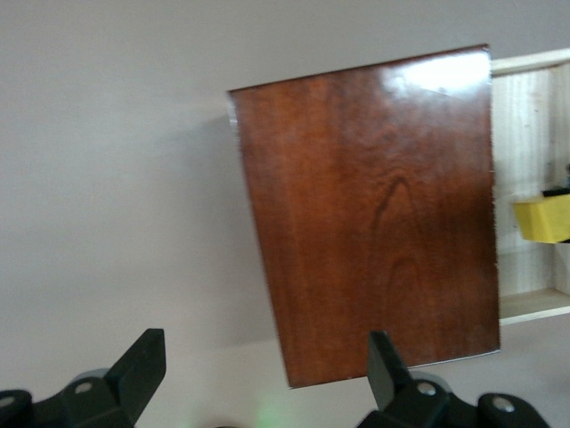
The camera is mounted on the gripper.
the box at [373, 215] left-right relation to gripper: right
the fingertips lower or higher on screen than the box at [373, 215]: lower
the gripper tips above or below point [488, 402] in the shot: above
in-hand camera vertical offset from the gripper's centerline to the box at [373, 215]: 2 in up
